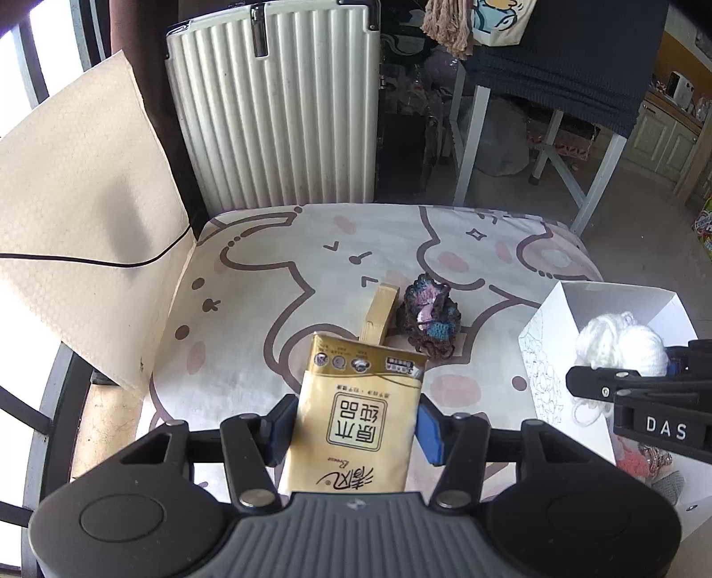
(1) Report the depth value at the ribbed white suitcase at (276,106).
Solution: 0.42 m
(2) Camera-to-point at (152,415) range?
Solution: 0.35 m
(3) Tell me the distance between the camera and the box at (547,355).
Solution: 0.33 m
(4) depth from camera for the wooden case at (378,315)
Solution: 0.38 m
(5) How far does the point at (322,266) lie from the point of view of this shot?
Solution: 0.48 m
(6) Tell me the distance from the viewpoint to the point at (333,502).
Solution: 0.06 m
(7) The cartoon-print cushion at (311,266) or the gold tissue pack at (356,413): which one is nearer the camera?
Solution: The gold tissue pack
